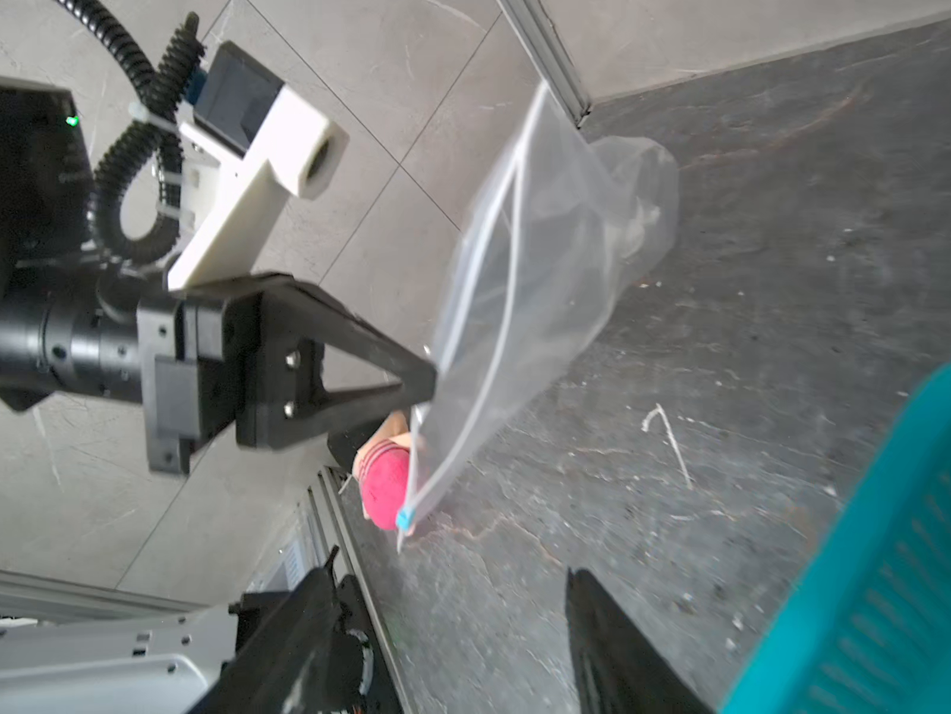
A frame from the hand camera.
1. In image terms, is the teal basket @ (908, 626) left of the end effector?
No.
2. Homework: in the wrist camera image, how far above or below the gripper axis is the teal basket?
85 millimeters down.
